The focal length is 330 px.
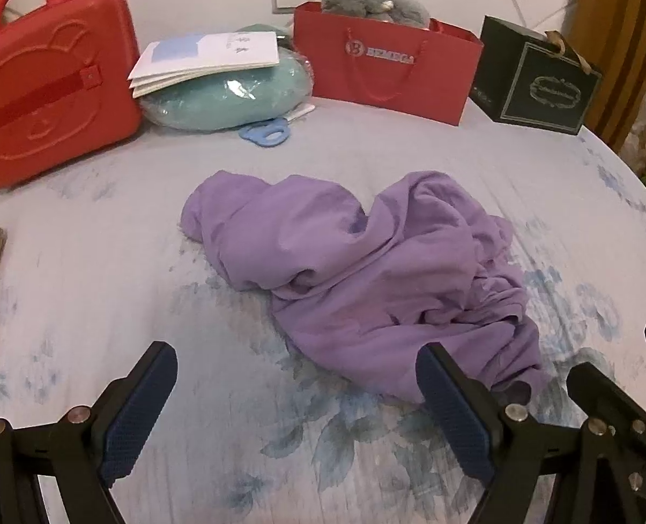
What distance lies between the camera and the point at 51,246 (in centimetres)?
28.1

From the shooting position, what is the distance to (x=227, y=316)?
258mm

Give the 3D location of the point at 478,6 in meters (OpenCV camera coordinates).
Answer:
(0.416, -0.640, 0.579)

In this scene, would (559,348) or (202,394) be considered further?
(559,348)

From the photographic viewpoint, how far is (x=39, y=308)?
23.7 centimetres

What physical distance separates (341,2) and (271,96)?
7.24 inches

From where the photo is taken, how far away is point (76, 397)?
0.649ft

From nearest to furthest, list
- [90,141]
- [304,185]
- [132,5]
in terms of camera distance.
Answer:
[304,185], [90,141], [132,5]

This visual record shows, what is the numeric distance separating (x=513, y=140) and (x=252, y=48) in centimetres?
44.3

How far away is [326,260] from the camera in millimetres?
202

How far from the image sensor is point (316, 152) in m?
0.393

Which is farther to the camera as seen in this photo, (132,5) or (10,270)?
(132,5)

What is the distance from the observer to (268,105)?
38.7 cm

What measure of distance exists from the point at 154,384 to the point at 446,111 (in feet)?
1.708

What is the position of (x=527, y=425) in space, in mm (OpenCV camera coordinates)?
(54, 42, 66)

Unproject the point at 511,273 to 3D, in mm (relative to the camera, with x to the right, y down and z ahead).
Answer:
(161, 11, 248)

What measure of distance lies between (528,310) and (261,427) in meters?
0.266

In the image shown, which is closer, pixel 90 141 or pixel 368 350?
pixel 368 350

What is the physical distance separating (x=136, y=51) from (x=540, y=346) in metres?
0.592

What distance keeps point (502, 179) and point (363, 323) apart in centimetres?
32.6

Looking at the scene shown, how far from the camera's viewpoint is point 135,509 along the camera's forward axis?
0.514 feet

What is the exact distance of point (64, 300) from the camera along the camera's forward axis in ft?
0.810

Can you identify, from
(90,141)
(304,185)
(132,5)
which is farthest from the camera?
(132,5)
